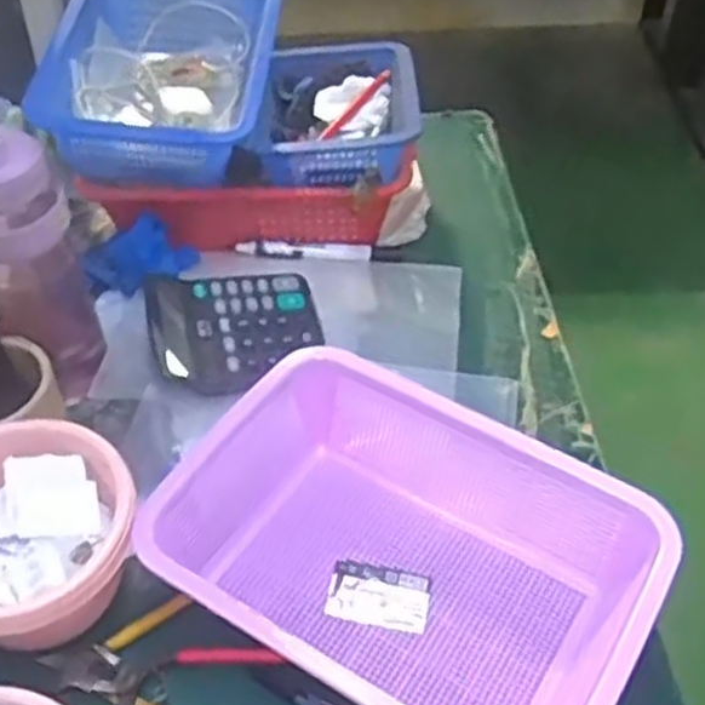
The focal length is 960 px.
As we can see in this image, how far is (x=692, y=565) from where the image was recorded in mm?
1767

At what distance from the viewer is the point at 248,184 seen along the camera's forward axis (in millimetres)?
903

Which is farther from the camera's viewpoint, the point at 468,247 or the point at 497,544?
the point at 468,247

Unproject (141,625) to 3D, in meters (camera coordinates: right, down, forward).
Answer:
(-0.148, 0.188, 0.666)

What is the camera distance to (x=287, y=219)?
0.929 metres

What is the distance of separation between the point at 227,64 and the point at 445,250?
0.972 ft

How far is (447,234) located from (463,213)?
1.68 inches

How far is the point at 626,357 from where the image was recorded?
2.060 meters

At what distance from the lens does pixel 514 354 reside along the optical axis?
869 millimetres

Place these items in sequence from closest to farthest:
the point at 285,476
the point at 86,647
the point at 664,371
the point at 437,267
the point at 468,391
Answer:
the point at 86,647, the point at 285,476, the point at 468,391, the point at 437,267, the point at 664,371

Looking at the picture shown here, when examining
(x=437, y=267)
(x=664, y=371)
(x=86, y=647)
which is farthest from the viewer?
(x=664, y=371)

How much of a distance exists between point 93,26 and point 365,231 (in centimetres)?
37.4

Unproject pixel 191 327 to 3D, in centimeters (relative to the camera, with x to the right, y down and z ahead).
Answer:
(-14.1, -2.3, 83.0)

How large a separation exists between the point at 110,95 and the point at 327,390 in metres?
0.419

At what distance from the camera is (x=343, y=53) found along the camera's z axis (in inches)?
41.19

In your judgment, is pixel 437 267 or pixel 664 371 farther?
pixel 664 371

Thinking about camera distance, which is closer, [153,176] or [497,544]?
[497,544]

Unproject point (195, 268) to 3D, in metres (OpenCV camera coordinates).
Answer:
(-0.152, -0.082, 0.912)

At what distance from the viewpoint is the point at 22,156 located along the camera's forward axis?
661 mm

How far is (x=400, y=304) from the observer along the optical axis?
2.967ft

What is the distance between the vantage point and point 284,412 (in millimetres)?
732

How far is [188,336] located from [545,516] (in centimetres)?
33.0

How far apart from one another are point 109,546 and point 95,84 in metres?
0.492
